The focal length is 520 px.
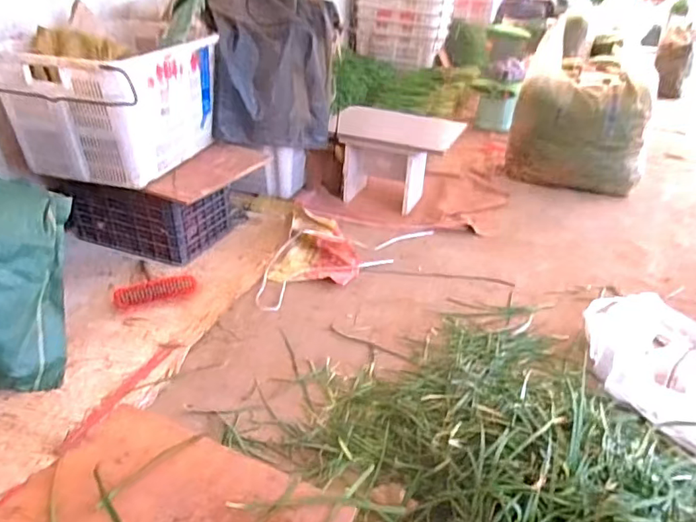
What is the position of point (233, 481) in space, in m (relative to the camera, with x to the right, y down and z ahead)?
(-0.150, 0.289, 0.658)

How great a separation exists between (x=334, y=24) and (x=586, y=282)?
1176mm

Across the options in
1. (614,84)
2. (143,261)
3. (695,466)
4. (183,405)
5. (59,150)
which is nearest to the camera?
(695,466)

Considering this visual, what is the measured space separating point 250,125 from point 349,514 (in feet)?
4.665

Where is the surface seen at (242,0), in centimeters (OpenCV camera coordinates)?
(-33.2, -81.5, 175.1)

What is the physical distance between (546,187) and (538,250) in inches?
20.28

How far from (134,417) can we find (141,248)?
3.382 ft

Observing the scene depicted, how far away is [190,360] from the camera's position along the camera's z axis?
4.224 feet

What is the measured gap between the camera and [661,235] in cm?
188.0

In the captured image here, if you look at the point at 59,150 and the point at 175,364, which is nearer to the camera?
the point at 175,364

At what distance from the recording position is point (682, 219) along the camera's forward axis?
1.943 meters

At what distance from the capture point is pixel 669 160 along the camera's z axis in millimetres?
2386

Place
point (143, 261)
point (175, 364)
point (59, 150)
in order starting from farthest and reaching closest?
point (143, 261) > point (59, 150) > point (175, 364)

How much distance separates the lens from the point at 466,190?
2.106 metres

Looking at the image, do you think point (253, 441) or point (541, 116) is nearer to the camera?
point (253, 441)

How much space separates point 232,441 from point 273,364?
243 millimetres

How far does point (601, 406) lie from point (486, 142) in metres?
1.785

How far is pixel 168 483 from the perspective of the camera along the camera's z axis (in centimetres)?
65.2

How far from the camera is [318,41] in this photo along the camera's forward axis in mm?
1792

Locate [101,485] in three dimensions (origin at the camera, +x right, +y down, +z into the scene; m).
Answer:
(-0.313, 0.286, 0.641)

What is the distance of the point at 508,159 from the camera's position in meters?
2.276

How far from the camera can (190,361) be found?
1287 millimetres

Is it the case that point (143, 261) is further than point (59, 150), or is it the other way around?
point (143, 261)
